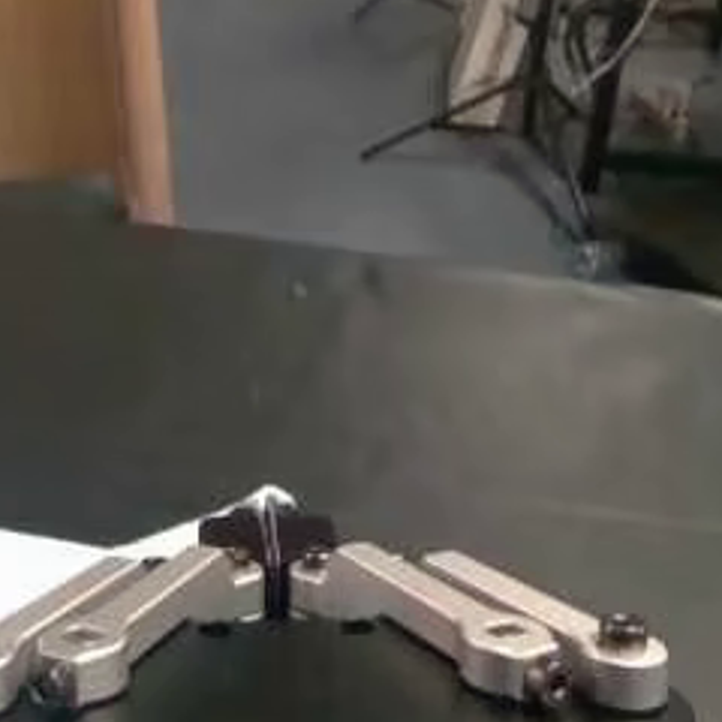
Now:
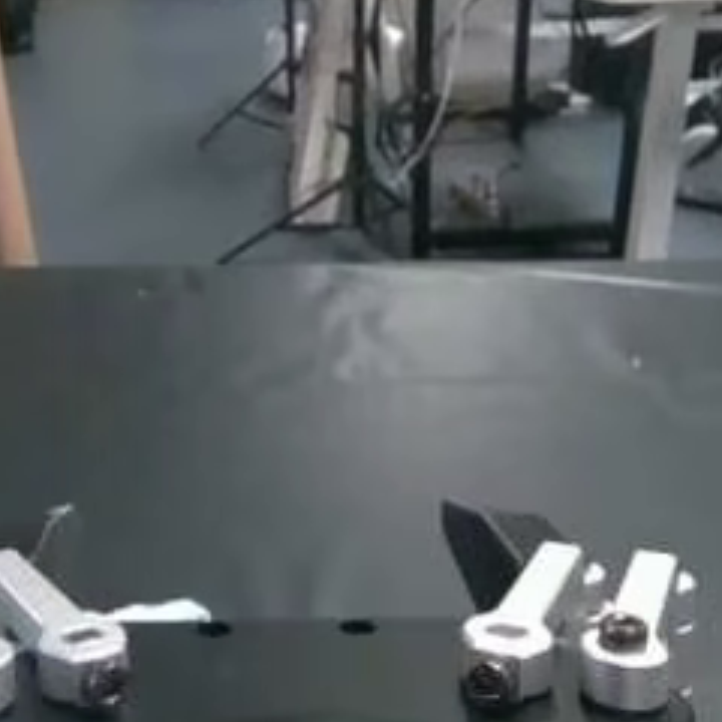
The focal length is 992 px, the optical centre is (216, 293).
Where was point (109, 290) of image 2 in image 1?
[261, 281]
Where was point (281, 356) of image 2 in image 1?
[502, 439]
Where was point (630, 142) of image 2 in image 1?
out of view
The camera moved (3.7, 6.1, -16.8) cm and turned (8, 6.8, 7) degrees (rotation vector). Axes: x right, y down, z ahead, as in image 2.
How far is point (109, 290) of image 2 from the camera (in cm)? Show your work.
Same point in image 1: (261, 281)
Lens distortion: small
Without the rotation = (261, 281) rotated by (-8, -6.8, -7) degrees = (150, 422)
Disparity in y = 422 - 290 = 132 px
Pixels from centre = 422 - 293 = 129 px
Depth = (focal length · move down - pixels from centre · move ahead) / disparity = (992 · 6.1 - 129 · (-16.8)) / 132 = (6051.2 - (-2167.2)) / 132 = 8218.4 / 132 = 62.3 cm
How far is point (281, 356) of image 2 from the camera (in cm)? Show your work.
Same point in image 1: (502, 439)
Lens distortion: small
Without the rotation = (502, 439) rotated by (-8, -6.8, -7) degrees = (408, 549)
Disparity in y = 549 - 356 = 193 px
Pixels from centre = 549 - 293 = 256 px
Depth = (focal length · move down - pixels from centre · move ahead) / disparity = (992 · 6.1 - 256 · (-16.8)) / 193 = (6051.2 - (-4300.8)) / 193 = 10352 / 193 = 53.6 cm
